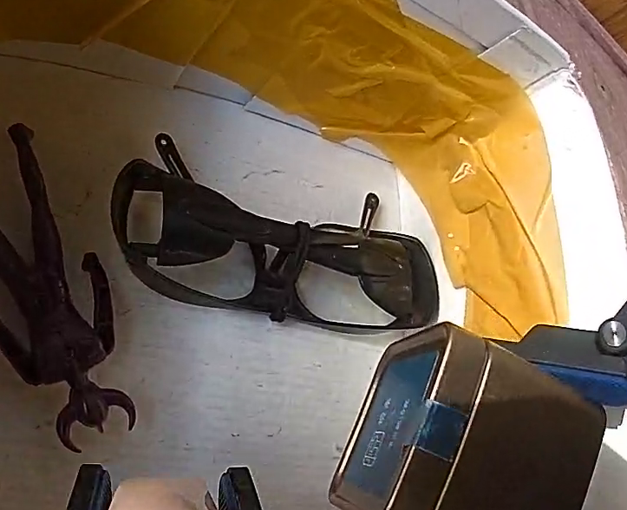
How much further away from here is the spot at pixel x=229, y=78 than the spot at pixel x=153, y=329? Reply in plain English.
The camera's distance to the spot at pixel x=229, y=78 is greater than its distance to the spot at pixel x=153, y=329 by 1.4 in.
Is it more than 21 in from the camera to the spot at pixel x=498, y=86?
no
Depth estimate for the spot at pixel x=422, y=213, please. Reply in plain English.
From where the picture was taken, the spot at pixel x=422, y=213 is about 10.6 in away.
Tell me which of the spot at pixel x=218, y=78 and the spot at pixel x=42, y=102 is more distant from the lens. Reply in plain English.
As for the spot at pixel x=218, y=78 and the spot at pixel x=42, y=102, the farther away is the spot at pixel x=218, y=78.
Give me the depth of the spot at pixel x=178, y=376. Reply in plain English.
The spot at pixel x=178, y=376 has a depth from the camera of 7.4 in.
